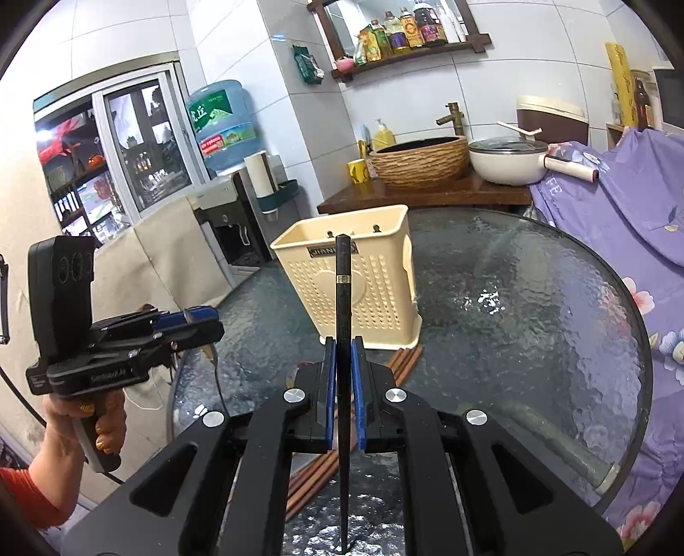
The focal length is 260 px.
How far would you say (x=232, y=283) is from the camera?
128.9 centimetres

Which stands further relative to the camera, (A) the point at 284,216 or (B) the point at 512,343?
(A) the point at 284,216

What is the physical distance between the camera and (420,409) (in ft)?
0.236

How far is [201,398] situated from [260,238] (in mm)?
798

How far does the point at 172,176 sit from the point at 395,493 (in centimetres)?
139.4

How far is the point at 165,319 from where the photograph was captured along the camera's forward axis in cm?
18.5

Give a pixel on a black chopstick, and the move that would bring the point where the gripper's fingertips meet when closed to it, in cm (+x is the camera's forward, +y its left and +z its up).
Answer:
(342, 325), offset (-1.1, 0.1, 1.4)

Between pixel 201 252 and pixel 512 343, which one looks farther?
pixel 201 252

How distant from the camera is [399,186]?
888 mm

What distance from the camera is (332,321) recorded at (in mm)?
326

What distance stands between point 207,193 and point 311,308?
3.090 feet

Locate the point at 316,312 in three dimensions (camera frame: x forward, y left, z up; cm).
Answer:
(32.5, 3.1, -4.5)

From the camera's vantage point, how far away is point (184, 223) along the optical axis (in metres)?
1.044

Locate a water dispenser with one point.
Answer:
(226, 124)

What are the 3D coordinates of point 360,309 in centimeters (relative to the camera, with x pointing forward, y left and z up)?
(29.5, -2.1, -3.7)

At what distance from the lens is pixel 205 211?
107.9 centimetres

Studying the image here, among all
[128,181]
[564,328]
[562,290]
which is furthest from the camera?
[128,181]

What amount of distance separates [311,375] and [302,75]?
1217 millimetres

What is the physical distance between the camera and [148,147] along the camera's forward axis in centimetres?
89.5
